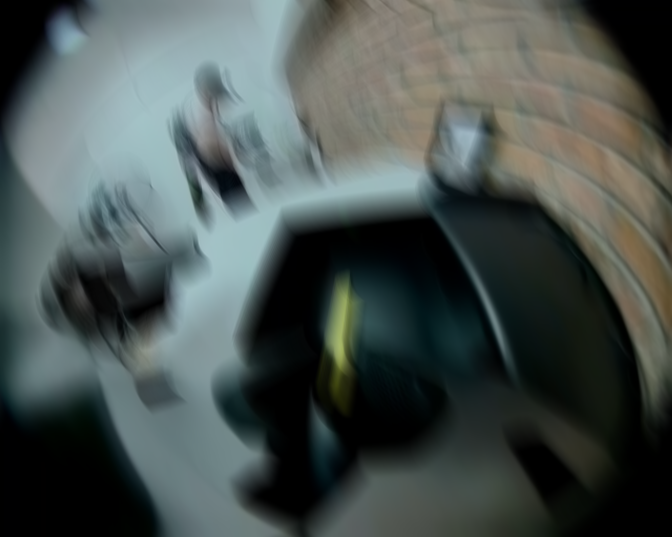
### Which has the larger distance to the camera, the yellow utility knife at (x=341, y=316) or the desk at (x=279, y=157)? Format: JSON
{"value": "desk"}

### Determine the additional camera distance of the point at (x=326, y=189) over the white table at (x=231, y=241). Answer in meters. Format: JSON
{"value_m": 0.069}

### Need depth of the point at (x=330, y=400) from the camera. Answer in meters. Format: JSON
{"value_m": 0.098}

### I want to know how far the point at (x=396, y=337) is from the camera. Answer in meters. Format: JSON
{"value_m": 0.111}

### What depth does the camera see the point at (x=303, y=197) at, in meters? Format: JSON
{"value_m": 0.312}

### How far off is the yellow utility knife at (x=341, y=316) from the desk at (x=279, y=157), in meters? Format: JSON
{"value_m": 1.184}

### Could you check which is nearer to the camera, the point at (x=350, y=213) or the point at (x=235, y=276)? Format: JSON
{"value": "point at (x=350, y=213)"}

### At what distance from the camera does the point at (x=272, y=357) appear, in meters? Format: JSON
{"value_m": 0.068}

